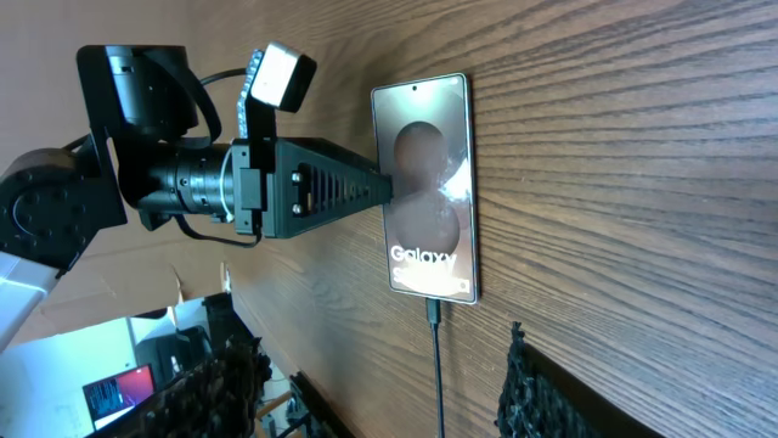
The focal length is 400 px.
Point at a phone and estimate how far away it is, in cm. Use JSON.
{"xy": [422, 127], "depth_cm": 29.7}
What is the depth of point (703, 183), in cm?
17.2
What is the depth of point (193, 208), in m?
0.291
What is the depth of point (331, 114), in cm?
42.0
